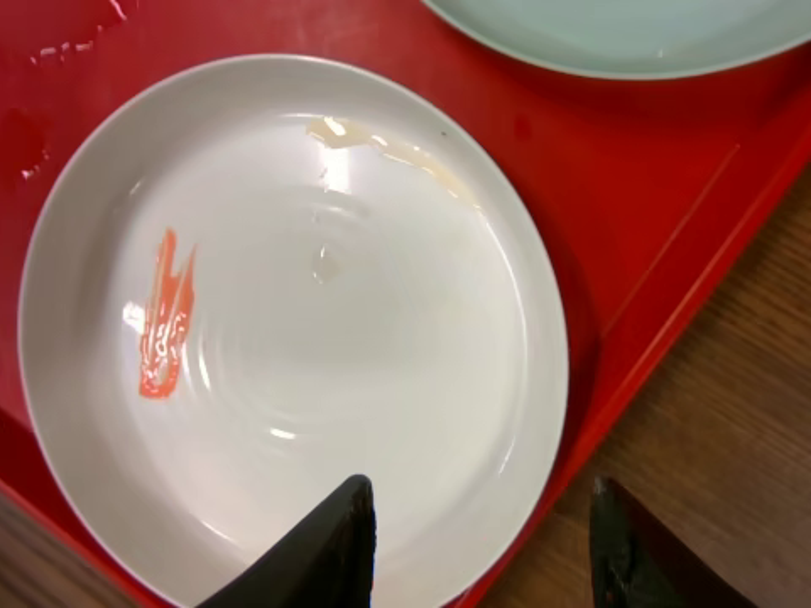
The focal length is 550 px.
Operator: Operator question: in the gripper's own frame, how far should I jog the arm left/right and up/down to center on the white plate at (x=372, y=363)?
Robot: left: 1.4 inches and down: 0.9 inches
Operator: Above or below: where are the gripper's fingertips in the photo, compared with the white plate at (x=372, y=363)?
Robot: below
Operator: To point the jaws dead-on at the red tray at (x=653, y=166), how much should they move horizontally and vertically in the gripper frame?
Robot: right: 2.0 inches and up: 1.6 inches
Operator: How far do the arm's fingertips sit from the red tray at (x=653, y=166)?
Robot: 4.6 inches
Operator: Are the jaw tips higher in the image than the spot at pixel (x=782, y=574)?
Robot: yes
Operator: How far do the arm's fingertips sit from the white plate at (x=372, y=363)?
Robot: 3.8 inches
